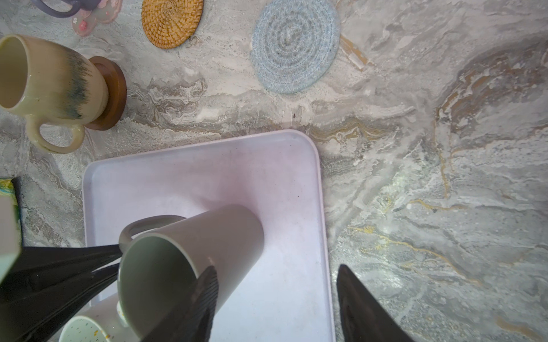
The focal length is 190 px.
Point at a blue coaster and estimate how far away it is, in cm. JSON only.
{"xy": [297, 30], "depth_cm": 21.8}
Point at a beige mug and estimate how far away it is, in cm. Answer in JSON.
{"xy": [54, 90], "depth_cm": 23.3}
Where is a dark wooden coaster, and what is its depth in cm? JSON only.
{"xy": [109, 69], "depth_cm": 30.0}
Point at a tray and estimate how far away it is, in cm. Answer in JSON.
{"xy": [259, 171], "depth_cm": 23.5}
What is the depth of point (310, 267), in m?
0.217
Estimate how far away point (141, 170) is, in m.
0.291
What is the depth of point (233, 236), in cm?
18.1
